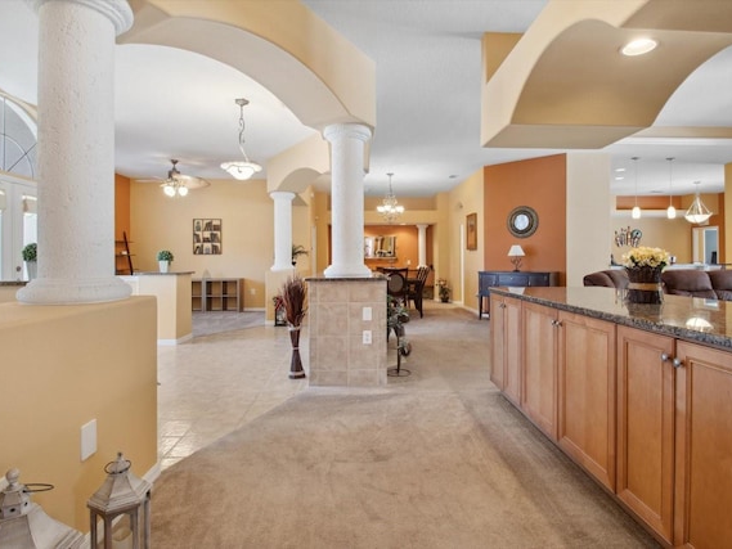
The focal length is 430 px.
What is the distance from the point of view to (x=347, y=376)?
3759 millimetres

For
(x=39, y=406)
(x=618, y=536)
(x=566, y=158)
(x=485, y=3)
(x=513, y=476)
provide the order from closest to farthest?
(x=39, y=406), (x=618, y=536), (x=513, y=476), (x=485, y=3), (x=566, y=158)

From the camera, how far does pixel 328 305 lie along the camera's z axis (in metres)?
3.74

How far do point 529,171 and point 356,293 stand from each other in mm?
5386

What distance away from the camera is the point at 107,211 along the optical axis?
1914 millimetres

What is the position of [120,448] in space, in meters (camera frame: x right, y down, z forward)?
(-1.04, 0.74, 1.83)

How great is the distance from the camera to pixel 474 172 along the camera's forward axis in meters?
8.88

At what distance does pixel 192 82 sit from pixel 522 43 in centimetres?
323

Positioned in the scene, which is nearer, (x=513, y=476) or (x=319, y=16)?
(x=513, y=476)

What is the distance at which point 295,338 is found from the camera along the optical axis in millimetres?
4001

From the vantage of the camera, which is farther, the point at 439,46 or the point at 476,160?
the point at 476,160

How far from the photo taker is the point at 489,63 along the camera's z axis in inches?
138

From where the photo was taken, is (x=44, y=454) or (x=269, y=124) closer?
(x=44, y=454)

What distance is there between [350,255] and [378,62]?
183 cm

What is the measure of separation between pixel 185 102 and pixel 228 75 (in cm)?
102

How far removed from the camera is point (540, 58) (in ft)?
8.53

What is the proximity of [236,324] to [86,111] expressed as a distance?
591cm

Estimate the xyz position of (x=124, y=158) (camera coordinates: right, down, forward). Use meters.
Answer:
(-4.16, -2.00, 7.45)

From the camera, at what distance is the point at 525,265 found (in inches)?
305

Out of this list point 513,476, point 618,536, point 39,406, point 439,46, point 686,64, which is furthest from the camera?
point 439,46

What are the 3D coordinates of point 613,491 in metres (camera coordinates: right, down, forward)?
(1.03, 0.91, 1.75)

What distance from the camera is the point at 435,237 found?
38.2 ft

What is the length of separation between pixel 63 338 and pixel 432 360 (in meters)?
3.69
